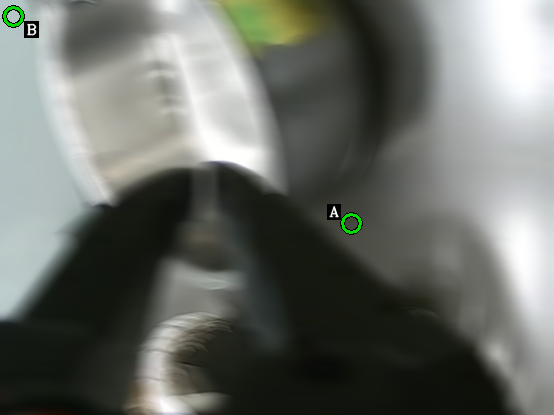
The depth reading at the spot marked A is thirty-four centimetres.
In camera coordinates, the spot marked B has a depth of forty-eight centimetres.
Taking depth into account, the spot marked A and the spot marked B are forty-four centimetres apart.
